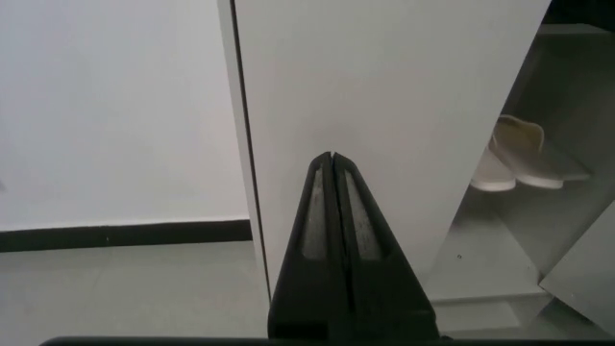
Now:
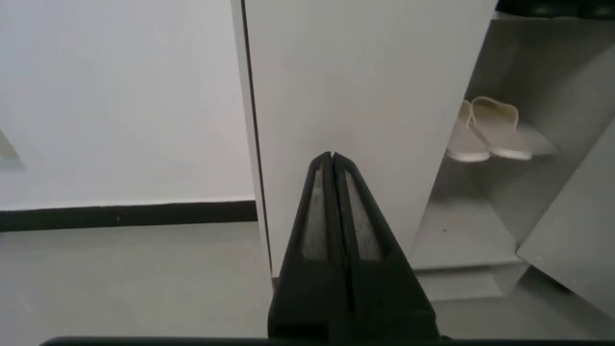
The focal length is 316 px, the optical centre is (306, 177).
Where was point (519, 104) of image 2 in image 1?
[543, 123]
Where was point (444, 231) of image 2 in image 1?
[459, 258]
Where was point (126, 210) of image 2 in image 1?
[116, 230]
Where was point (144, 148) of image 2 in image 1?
[134, 166]
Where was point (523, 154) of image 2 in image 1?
[552, 182]
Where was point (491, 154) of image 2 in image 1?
[517, 182]
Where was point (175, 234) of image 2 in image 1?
[168, 256]
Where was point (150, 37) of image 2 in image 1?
[138, 48]
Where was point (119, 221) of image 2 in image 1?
[109, 241]
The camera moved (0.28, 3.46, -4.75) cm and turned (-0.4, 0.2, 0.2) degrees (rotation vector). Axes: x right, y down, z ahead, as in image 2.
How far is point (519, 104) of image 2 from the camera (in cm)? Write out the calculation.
Match in image 1: (543, 123)
Lens distortion: small
With the camera's turn undone = (543, 123) rotated by (0.4, -0.2, -0.2) degrees = (541, 120)
Shift in x = 541 - 519 = 22 px
Pixels from centre = 541 - 306 = 235 px
Depth = (focal length * move right - pixels from centre * move ahead) / shift = (316 * 0.28 - 235 * (-4.75)) / 22 = (88.48 - (-1116.25)) / 22 = 1204.73 / 22 = 54.8 cm
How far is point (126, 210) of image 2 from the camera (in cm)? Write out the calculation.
Match in image 1: (116, 230)
Lens distortion: small
With the camera's turn undone = (116, 230) rotated by (0.4, -0.2, -0.2) degrees = (115, 229)
Shift in y = 229 - 210 = 19 px
Pixels from centre = 229 - 177 = 52 px
Depth = (focal length * move down - pixels from centre * move ahead) / shift = (316 * 3.46 - 52 * (-4.75)) / 19 = (1093.36 - (-247)) / 19 = 1340.36 / 19 = 70.5 cm
